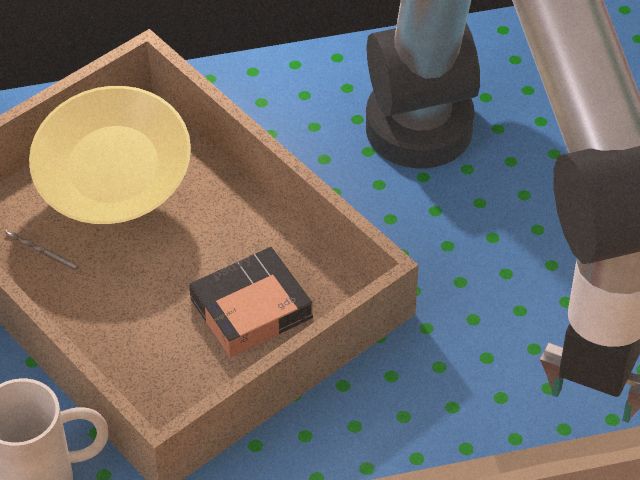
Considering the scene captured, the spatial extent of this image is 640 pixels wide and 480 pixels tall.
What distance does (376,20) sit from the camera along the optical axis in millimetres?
2199

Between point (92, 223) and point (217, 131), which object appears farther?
point (217, 131)

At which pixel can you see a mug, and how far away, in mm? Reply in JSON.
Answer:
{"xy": [28, 421], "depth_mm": 1610}

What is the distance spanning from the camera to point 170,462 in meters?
1.595

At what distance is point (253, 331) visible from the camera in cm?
169.7

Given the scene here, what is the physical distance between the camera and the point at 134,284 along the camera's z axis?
5.779ft

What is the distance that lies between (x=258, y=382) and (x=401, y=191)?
1.021 feet

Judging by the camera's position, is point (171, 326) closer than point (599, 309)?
No

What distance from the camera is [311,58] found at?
195.3cm

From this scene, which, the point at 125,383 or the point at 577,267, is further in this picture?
the point at 125,383

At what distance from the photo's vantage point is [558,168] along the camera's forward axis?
4.485 ft

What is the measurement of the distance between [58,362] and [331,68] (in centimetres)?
47.7

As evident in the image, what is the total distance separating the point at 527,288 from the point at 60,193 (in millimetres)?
449

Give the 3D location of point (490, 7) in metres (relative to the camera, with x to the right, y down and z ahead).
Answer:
(0.203, -0.277, 2.225)

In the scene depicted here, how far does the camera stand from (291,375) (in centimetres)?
164.8

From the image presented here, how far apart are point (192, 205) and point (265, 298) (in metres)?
0.156

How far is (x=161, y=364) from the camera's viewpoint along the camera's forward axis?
170.3 centimetres

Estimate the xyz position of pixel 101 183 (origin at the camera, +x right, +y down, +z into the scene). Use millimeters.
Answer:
(-207, -54, 1769)
